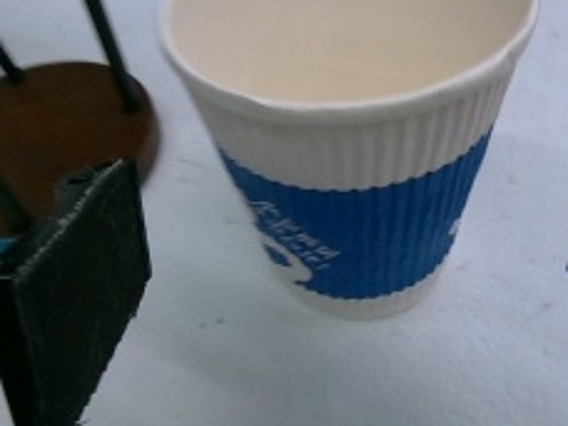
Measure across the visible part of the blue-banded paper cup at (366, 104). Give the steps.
Real size ≈ 6.9 cm
Edge pixels: (160, 28), (484, 149)
Size in pixels = sqrt((484 - 160)^2 + (149 - 28)^2) = 346 px
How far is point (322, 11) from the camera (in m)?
0.14
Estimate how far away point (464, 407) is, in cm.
14.2
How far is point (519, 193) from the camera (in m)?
0.19
